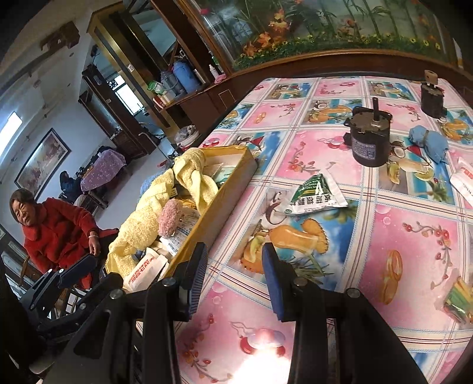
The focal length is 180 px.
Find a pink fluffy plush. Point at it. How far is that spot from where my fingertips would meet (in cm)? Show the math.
Where the fingertips would meet: pixel (236, 250), depth ≈ 12.9 cm
Pink fluffy plush: pixel (171, 212), depth ≈ 21.8 cm
Ahead = object depth - fingertip depth = 21.8 - 12.9 = 8.9 cm
Right of the fingertips ≈ -7.9 cm
Down from the fingertips ≈ -2.1 cm
Total distance = √(ahead² + right² + down²) = √(8.9² + (-7.9)² + (-2.1)²) = 12.1 cm
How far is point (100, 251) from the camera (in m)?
0.822
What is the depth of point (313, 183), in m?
0.194
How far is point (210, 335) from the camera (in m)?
0.159
